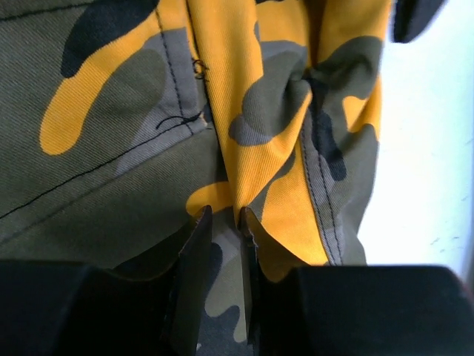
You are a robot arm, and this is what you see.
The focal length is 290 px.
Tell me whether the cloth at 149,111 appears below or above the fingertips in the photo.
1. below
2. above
2
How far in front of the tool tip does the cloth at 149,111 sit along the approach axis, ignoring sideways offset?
0.4 in
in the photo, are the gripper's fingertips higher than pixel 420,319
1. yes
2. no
1
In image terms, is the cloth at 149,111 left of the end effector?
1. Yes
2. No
1
